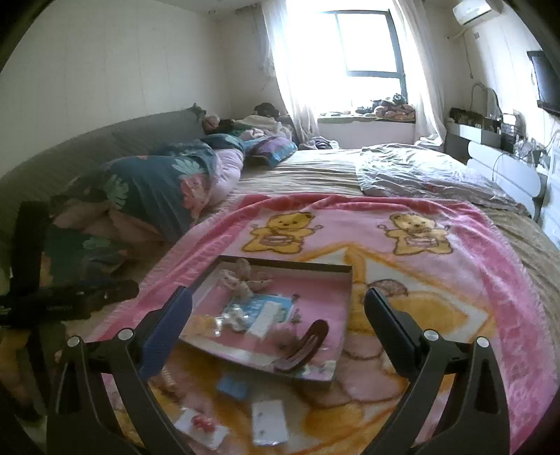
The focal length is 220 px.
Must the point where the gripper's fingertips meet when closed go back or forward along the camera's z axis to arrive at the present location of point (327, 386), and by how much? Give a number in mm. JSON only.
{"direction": "forward", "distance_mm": 82}

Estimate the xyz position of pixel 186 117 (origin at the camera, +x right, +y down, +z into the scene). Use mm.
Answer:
(-875, -1088, 1733)

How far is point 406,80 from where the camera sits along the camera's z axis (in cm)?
209.9

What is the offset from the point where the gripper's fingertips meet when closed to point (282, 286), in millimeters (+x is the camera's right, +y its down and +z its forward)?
(9, 74, 280)

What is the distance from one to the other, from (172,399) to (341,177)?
0.999 m

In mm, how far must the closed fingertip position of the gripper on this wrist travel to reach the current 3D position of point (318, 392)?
205

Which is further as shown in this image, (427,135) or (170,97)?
(427,135)

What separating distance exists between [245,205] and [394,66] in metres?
3.244

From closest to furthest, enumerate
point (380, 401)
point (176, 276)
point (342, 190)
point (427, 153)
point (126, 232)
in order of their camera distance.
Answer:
point (380, 401) → point (176, 276) → point (126, 232) → point (342, 190) → point (427, 153)

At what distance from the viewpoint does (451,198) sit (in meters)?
0.588

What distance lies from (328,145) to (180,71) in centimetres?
190.3

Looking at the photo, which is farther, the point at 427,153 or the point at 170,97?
the point at 170,97

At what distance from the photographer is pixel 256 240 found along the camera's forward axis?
57.9 centimetres

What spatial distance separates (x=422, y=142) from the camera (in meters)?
1.915

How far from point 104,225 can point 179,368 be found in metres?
0.562

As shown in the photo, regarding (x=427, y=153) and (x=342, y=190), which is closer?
(x=342, y=190)

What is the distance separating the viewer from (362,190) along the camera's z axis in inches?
30.40

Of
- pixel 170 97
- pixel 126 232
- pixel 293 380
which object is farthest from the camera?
pixel 170 97

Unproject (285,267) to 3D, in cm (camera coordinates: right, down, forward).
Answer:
(1.6, 7.5, 43.1)

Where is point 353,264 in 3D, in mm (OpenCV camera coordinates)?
(161, 73, 433)

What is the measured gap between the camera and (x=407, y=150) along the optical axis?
1.283m

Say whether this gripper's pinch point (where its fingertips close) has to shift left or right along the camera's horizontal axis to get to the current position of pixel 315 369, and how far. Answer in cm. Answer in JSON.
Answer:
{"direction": "right", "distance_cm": 5.1}

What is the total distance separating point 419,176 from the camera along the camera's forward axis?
0.808m

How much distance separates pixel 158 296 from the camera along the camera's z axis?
43.4cm

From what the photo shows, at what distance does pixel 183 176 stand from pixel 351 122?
2.468 meters

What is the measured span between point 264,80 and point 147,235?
8.679 feet

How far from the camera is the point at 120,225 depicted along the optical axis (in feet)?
1.803
